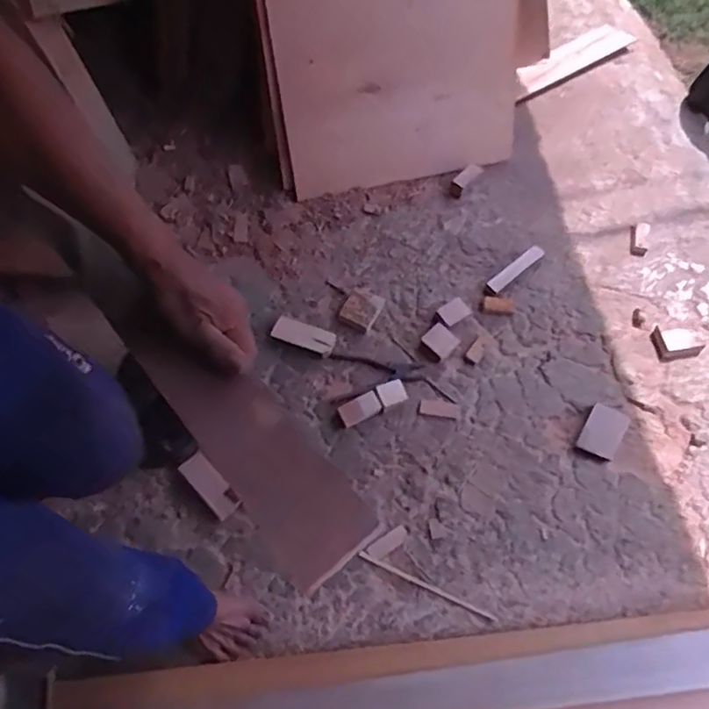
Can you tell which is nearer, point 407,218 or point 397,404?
point 397,404

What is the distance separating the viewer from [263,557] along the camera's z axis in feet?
3.647

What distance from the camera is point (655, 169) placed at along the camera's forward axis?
1.485 metres

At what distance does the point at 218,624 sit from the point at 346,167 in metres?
0.981

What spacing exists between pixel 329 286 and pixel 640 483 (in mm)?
733

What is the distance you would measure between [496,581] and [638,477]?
1.120 ft

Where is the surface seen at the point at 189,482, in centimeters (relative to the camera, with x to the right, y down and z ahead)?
(-30.9, 23.8, 115.3)

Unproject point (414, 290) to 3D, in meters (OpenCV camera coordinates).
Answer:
(0.131, -0.141, 1.350)

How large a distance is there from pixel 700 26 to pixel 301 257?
4.903 ft

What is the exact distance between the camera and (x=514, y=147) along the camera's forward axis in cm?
152.3

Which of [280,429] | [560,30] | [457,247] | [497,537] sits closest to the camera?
[280,429]

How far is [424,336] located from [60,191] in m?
0.874

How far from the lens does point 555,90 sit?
1.619m

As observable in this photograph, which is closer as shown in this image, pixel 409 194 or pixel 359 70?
pixel 359 70

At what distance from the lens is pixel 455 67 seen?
4.383 feet

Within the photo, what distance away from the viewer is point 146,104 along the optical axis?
1.437m

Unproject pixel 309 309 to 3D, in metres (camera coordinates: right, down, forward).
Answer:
(-0.097, -0.097, 1.324)

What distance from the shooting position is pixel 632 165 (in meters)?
1.495

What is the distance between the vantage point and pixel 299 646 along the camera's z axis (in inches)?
40.46

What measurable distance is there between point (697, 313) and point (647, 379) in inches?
7.97

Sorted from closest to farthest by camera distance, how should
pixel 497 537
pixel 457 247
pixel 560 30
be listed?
1. pixel 497 537
2. pixel 457 247
3. pixel 560 30

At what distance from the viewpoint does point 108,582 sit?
675mm

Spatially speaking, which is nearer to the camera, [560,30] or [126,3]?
[126,3]
